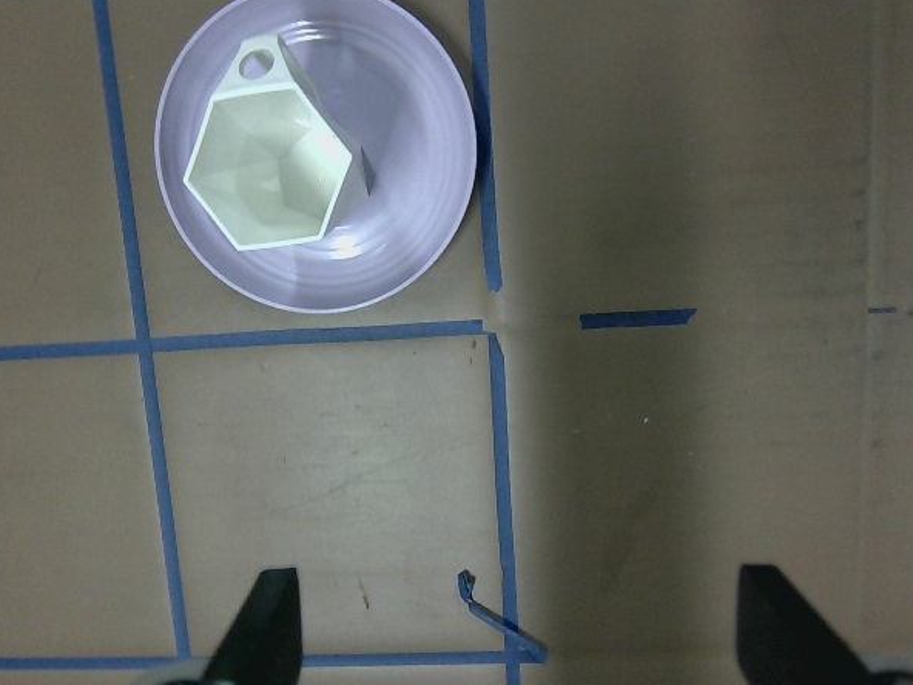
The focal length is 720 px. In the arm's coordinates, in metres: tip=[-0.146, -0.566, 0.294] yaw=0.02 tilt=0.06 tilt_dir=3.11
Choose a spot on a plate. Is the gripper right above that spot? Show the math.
Plate: pixel (389, 84)
Where the gripper would land: (519, 353)
Offset right in the picture ~ -0.077 m
Offset up in the picture ~ 0.171 m
Picture right, in the arm's axes = (cos(yaw), sin(yaw)) = (cos(0.02), sin(0.02)) = (1.000, 0.020)
Picture up, in the arm's axes = (-sin(yaw), cos(yaw)) = (-0.020, 1.000)
Move = offset right * picture right + offset up * picture up = -0.077 * (1.000, 0.020) + 0.171 * (-0.020, 1.000) = (-0.080, 0.169) m
Goal = tip + move = (-0.146, -0.566) + (-0.080, 0.169) = (-0.226, -0.397) m
Distance to move = sqrt((-0.080)**2 + 0.169**2) = 0.187 m
Lined up (within 0.02 m)? 0.187 >= 0.02, so no
